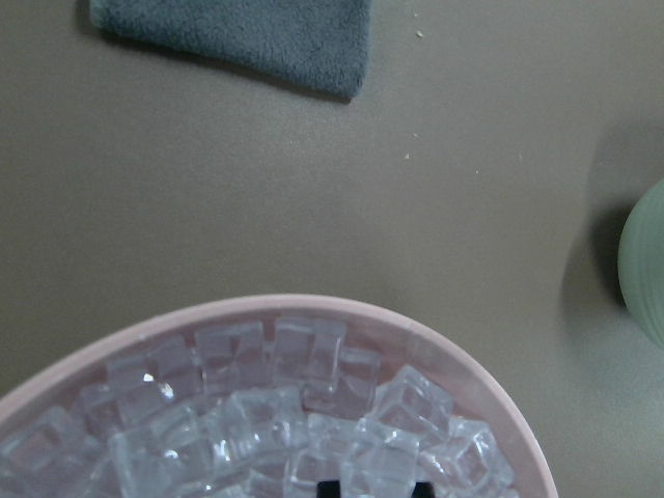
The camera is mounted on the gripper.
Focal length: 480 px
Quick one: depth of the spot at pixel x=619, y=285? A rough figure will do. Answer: approx. 12 inches
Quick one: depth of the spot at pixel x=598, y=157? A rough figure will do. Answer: approx. 12 inches
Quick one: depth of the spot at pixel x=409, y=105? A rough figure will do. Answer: approx. 10 inches
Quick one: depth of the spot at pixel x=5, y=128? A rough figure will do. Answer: approx. 7 inches
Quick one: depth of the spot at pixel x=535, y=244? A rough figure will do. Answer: approx. 11 inches
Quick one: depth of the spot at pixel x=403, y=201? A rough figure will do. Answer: approx. 10 inches
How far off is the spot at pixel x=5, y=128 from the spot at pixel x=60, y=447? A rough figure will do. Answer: approx. 5 inches
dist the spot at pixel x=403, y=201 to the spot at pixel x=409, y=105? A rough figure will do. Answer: approx. 2 inches
